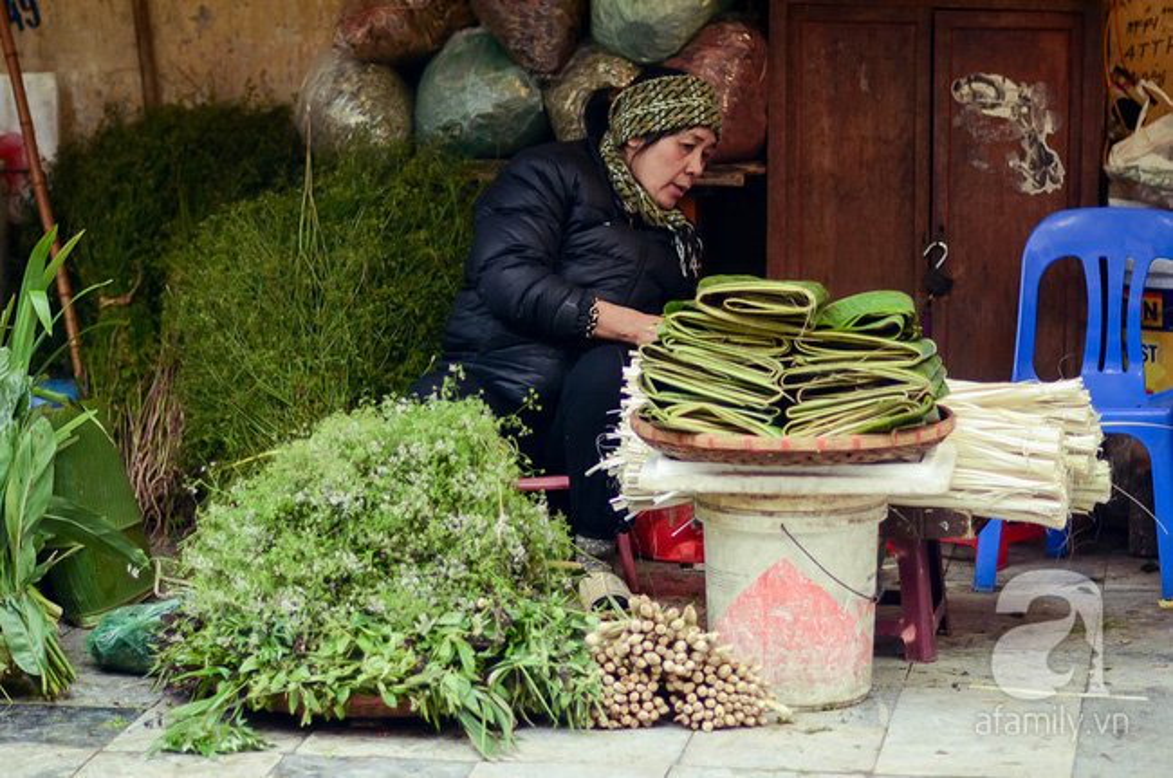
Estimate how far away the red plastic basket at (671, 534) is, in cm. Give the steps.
Opposite edges: (630, 534), (702, 534)
True size ≈ 23.9 cm
Apparent size = 702 - 630 = 72 px
Focal length ≈ 1560 px
Distance = focal length × true size / apparent size = 1560 × 23.9 / 72 = 517.8 cm
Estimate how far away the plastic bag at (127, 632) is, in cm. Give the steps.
Opposite edges: (95, 664), (180, 600)
True size ≈ 29.1 cm
Apparent size = √((180 - 95)² + (664 - 600)²) = 106 px
Distance = focal length × true size / apparent size = 1560 × 29.1 / 106 = 428.3 cm
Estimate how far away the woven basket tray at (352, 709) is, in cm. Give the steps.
Opposite edges: (271, 702), (413, 709)
True size ≈ 34.4 cm
Apparent size = √((413 - 271)² + (709 - 702)²) = 142 px
Distance = focal length × true size / apparent size = 1560 × 34.4 / 142 = 377.9 cm
